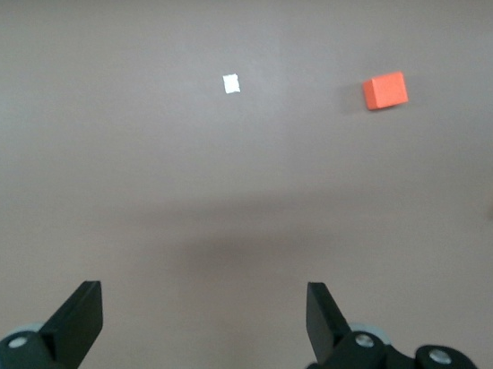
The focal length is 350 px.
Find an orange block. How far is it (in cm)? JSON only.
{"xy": [384, 90], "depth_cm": 56.4}
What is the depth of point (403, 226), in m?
0.619
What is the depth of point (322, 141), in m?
0.613
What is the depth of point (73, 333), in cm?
12.2
